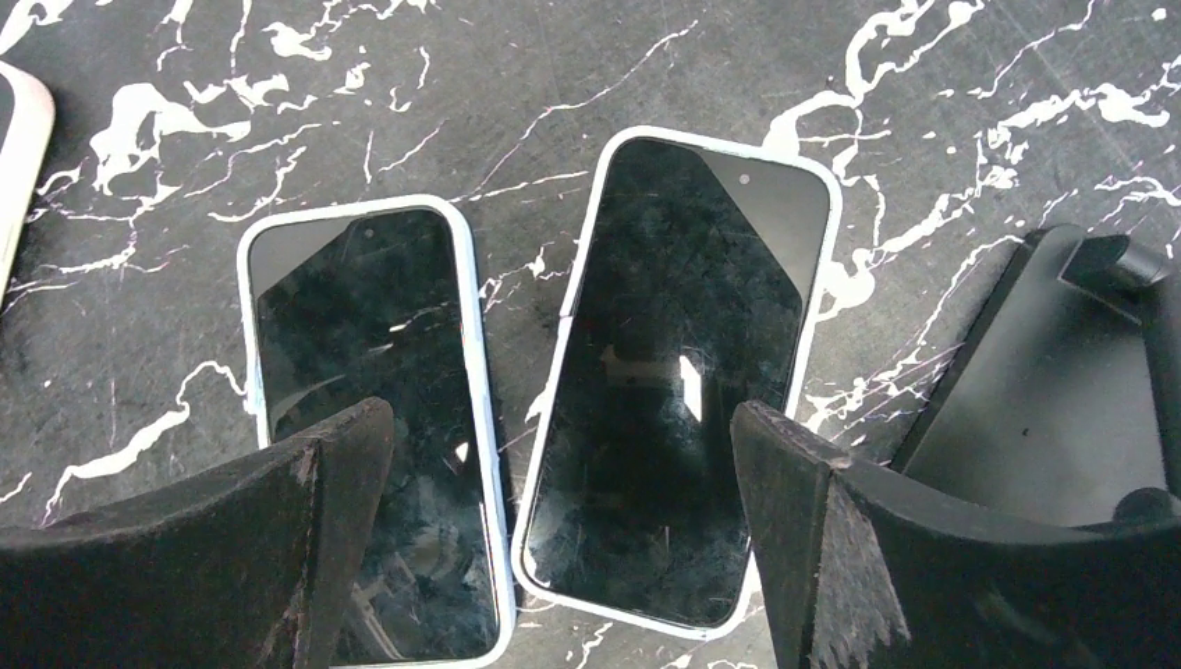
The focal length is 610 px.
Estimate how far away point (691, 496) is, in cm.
18.8
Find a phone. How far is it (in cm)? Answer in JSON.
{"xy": [687, 319], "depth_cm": 18.7}
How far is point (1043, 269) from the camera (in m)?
0.184
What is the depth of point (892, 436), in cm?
19.4
